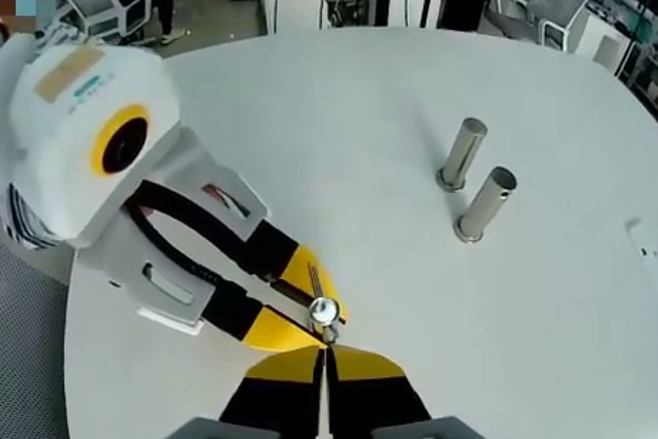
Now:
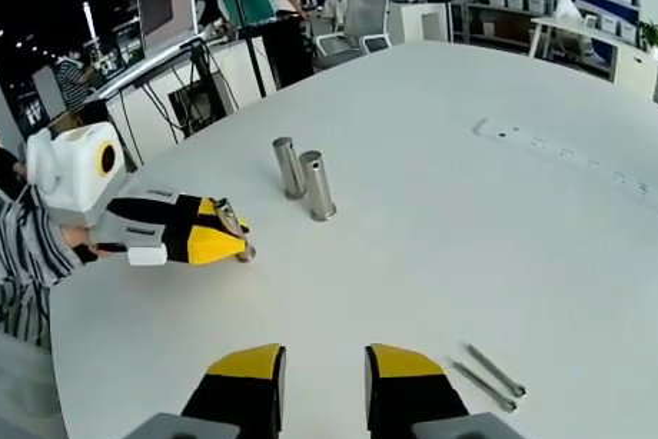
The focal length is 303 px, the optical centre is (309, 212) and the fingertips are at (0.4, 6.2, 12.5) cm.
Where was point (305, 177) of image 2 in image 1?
[479, 186]
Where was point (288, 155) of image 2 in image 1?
[472, 144]
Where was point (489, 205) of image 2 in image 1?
[600, 331]
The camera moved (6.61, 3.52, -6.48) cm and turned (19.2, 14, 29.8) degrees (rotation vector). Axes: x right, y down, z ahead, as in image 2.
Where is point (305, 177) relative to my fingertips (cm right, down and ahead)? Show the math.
Match in image 1: (479, 186)
Lens distortion: too large to triangulate
Estimated depth ≈ 26.4 cm
Right of the camera = (x - centre x) × depth / focal length = (305 - 309) × 26.4 / 303 = -0.3 cm
Down from the camera = (y - centre y) × depth / focal length = (177 - 212) × 26.4 / 303 = -3.0 cm
Offset = (right, down, depth) - fingertips = (-0.3, -3.0, 26.4) - (0.4, 6.2, 12.5) = (-0.7, -9.2, 13.9) cm
Between the fingers? no
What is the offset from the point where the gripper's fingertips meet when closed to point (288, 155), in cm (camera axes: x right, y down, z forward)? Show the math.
Match in image 1: (472, 144)
Lens distortion: too large to triangulate
Estimated depth ≈ 29.0 cm
Right of the camera = (x - centre x) × depth / focal length = (288 - 309) × 29.0 / 303 = -2.0 cm
Down from the camera = (y - centre y) × depth / focal length = (155 - 212) × 29.0 / 303 = -5.5 cm
Offset = (right, down, depth) - fingertips = (-2.0, -5.5, 29.0) - (0.4, 6.2, 12.5) = (-2.4, -11.7, 16.5) cm
Between the fingers? no
